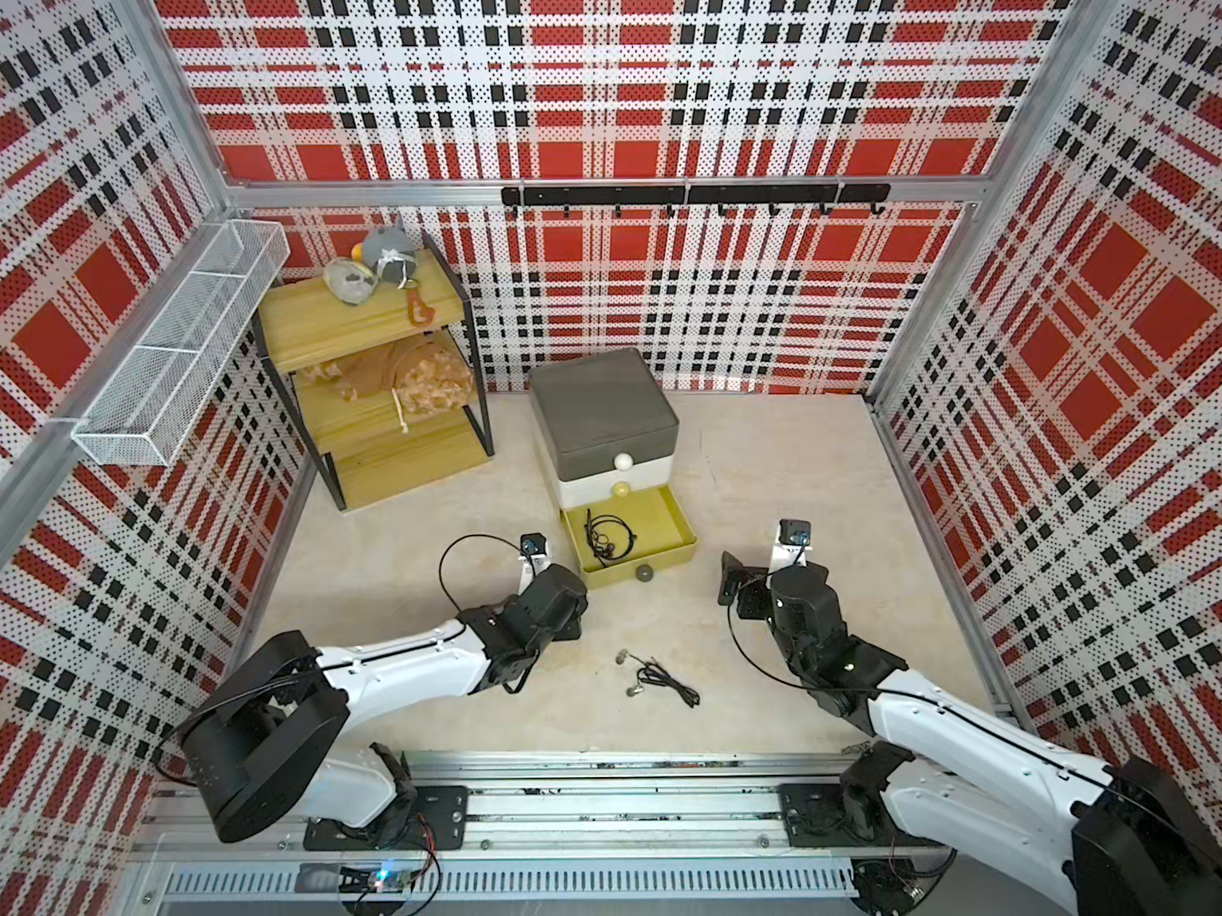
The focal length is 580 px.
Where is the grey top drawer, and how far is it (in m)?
(601, 410), 0.926 m
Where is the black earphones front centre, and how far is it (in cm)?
(651, 673), 86.7 cm
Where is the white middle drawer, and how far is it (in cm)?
(590, 485), 92.9 cm
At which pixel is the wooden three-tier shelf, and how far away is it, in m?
(378, 361), 0.913 m
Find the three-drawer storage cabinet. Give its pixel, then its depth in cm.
(609, 432), 89.4 cm
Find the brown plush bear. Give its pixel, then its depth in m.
(432, 373), 0.904 m
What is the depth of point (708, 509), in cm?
107.0
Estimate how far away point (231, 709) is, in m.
0.445
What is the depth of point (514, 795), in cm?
78.0
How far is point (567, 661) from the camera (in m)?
0.880
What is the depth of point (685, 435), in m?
0.957
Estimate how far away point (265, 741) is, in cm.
43.0
